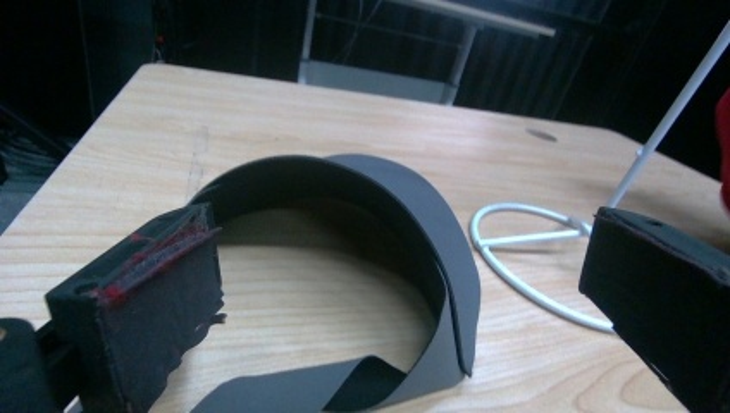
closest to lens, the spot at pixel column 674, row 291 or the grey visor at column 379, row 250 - the spot at pixel column 674, row 291
